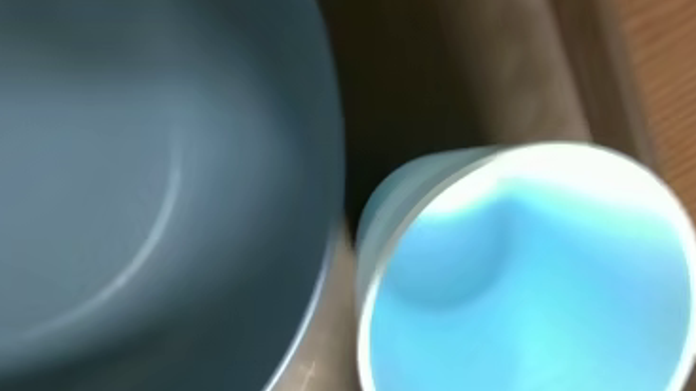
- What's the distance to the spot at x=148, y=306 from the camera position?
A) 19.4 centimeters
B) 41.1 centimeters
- A
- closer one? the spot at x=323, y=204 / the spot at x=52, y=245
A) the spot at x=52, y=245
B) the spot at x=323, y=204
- B
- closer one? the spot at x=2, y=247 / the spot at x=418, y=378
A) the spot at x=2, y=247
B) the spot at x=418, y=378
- B
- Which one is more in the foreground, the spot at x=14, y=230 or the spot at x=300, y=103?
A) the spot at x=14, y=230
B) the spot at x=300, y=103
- B
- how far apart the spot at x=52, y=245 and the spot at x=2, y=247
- 1.2 centimeters
